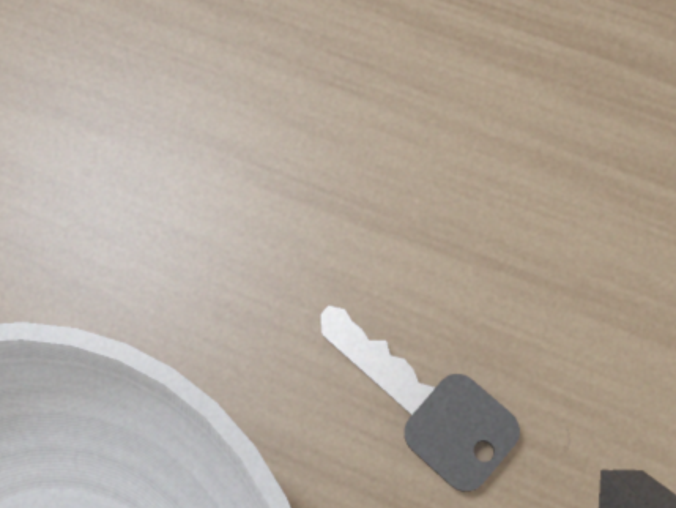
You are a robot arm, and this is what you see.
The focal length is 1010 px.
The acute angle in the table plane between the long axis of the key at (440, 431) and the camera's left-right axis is 42°.
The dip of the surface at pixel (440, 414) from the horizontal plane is 0°.
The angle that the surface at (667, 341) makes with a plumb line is 90°.
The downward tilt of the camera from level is 74°.
